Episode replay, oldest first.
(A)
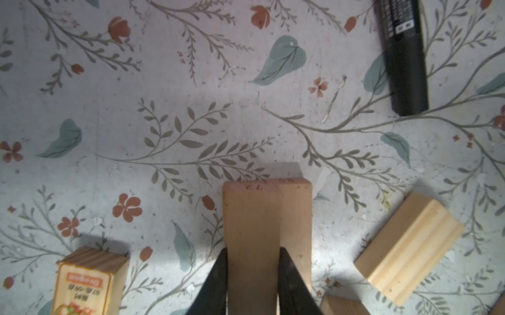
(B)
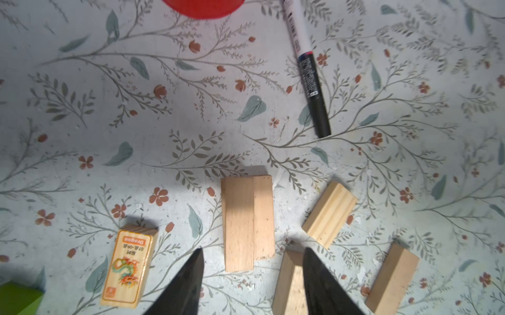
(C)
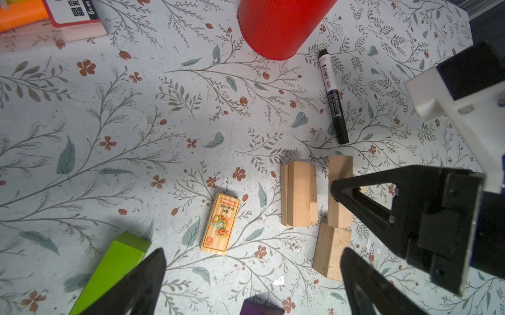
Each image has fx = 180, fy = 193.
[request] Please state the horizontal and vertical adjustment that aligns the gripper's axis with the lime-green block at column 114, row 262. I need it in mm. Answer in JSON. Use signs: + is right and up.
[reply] {"right_mm": -119, "up_mm": -57}
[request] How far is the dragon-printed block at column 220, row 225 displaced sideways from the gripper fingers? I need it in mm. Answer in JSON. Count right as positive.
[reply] {"right_mm": -35}
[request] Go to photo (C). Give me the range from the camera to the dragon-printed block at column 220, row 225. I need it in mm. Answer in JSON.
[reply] {"result_mm": 200}
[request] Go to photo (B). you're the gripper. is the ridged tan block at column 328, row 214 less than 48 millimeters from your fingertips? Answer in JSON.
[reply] {"result": false}
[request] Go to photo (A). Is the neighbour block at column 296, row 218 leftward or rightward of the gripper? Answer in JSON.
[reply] {"result": "right"}
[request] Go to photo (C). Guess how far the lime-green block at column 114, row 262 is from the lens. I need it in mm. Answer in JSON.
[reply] {"result_mm": 154}
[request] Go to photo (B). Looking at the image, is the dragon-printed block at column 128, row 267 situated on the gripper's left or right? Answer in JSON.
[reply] {"result": "left"}
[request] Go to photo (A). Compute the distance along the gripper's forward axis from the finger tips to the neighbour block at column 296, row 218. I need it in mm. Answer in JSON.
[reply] {"result_mm": 12}
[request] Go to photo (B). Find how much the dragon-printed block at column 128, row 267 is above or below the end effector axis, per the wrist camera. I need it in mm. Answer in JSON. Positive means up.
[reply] {"up_mm": -59}
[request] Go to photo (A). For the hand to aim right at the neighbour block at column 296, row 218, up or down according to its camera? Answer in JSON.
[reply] {"result": "up"}
